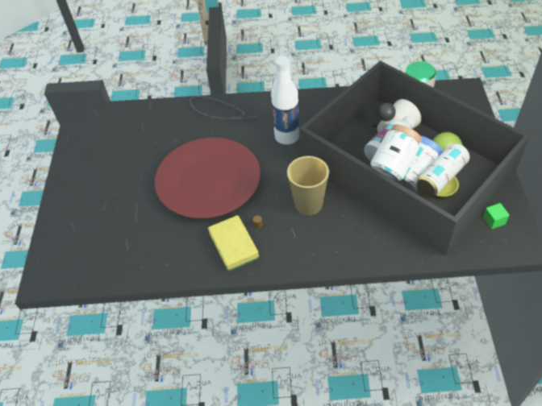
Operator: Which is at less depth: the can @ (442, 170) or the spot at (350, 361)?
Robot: The can @ (442, 170), by the look of it.
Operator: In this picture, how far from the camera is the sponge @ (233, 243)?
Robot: It's roughly 124 cm from the lens.
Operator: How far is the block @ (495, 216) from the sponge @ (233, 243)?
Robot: I'd say 56 cm.
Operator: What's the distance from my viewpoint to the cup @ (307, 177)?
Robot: 130 cm.
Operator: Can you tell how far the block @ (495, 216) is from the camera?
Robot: The block @ (495, 216) sits about 123 cm away.
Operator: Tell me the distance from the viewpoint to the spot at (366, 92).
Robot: Approximately 144 cm.
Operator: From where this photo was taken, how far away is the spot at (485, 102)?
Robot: 149 cm.
